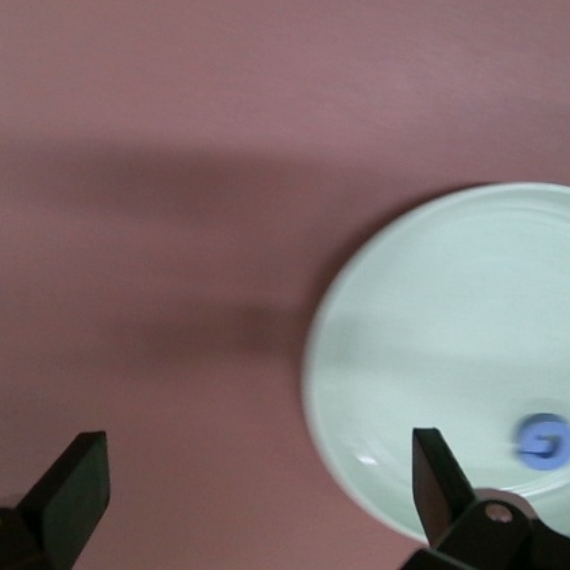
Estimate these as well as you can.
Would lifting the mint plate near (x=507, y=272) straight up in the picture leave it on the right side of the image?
yes

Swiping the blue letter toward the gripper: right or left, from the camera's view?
left

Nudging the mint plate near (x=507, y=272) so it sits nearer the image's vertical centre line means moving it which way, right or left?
left

